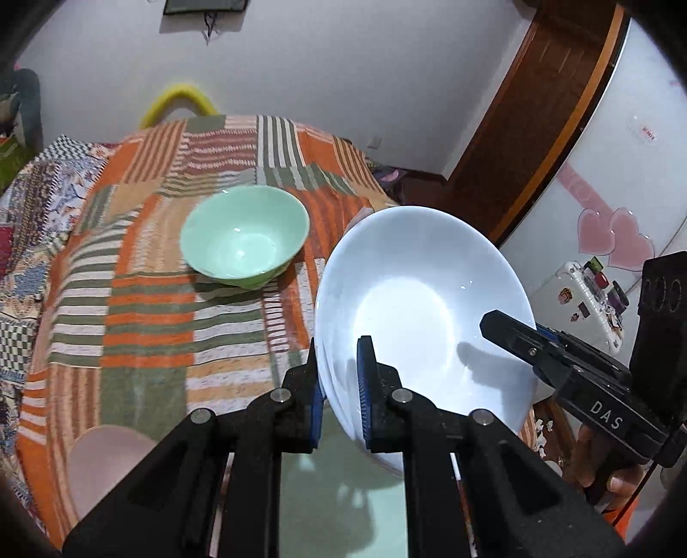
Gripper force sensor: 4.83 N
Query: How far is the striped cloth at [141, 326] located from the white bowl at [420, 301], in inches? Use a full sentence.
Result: The Euclidean distance from the striped cloth at [141, 326] to the white bowl at [420, 301] measures 10.6 inches.
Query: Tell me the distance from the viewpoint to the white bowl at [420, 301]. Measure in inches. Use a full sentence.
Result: The camera is separated from the white bowl at [420, 301] by 6.5 inches.
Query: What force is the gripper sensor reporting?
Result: 4.83 N
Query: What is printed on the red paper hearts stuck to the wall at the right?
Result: The hearts are pink, with no clear print.
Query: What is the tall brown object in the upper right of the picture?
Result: A wooden door
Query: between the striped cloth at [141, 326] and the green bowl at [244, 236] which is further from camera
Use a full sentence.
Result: Ranking the striped cloth at [141, 326] and the green bowl at [244, 236] by depth, the farther comes out as the green bowl.
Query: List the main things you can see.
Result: Two bowls, a patchwork striped cloth, a gripper, a wooden door, paper hearts, a hand
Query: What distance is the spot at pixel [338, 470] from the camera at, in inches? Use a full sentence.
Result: The spot at pixel [338, 470] has a depth from the camera of 7.5 inches.
